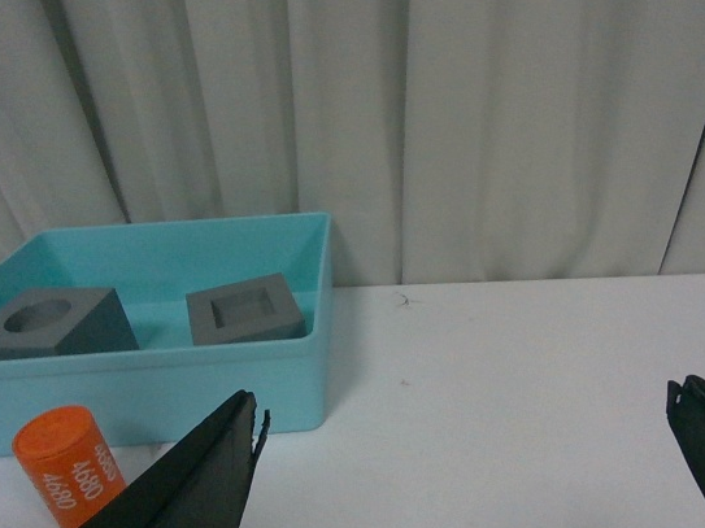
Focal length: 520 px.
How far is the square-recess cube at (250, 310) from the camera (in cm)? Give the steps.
Actual size ≈ 9.0 cm
Endpoints: (189, 320), (296, 304)
Size in pixels = √((296 - 189)² + (320 - 304)²) = 108 px
Distance = focal length · actual size / size in pixels = 520 · 9.0 / 108 = 43.3 cm
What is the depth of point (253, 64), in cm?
48.3
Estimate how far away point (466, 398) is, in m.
0.467
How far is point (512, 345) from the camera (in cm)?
53.1
